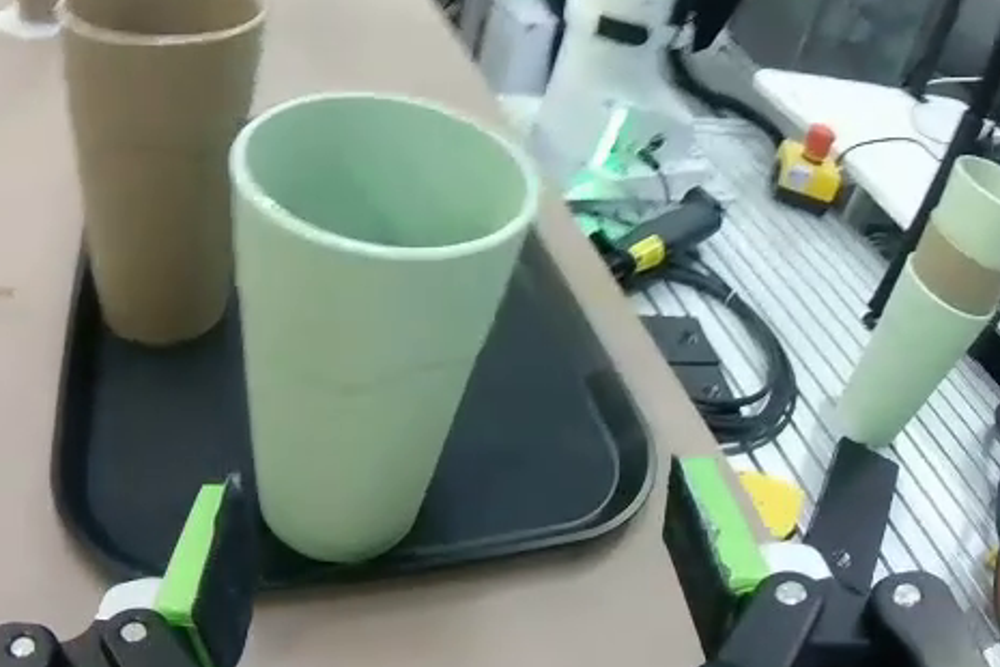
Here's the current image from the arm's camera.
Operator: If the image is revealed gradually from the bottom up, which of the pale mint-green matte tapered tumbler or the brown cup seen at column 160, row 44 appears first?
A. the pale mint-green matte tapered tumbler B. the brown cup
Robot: A. the pale mint-green matte tapered tumbler
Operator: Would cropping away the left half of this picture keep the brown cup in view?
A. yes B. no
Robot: B. no
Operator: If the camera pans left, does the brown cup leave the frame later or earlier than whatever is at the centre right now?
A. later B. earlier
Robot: A. later
